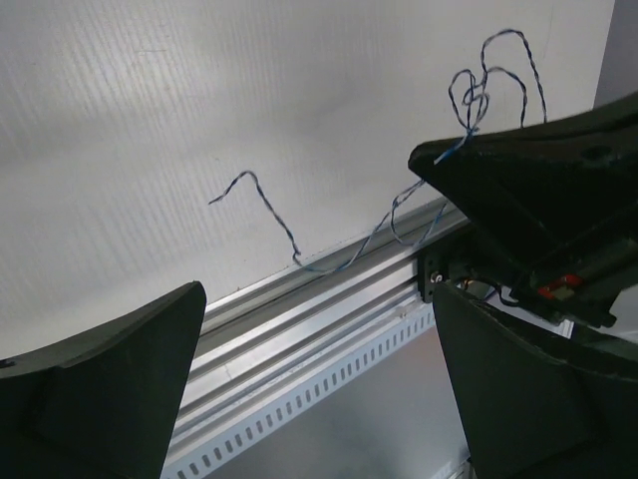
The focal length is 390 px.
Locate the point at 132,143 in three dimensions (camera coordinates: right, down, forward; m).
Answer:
(-0.112, -0.061, 0.231)

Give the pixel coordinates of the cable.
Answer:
(272, 212)

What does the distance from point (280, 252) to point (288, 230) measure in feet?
0.07

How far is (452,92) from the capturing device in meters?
0.37

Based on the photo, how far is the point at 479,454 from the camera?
4.21 inches

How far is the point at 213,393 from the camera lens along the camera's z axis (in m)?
0.33

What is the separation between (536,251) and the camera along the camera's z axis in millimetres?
197

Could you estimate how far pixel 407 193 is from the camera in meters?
0.38

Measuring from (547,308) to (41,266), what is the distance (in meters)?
0.42

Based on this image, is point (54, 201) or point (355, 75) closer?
point (54, 201)

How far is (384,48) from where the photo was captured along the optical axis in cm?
30.8

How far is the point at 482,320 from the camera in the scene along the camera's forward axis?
105 millimetres

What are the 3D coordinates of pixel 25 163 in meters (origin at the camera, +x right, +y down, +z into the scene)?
(-0.157, -0.044, 0.205)

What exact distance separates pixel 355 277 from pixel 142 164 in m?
0.22

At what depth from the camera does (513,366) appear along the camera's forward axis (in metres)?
0.09

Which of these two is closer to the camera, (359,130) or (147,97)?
(147,97)

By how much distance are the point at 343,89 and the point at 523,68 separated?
0.24m

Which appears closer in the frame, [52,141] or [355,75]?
[52,141]
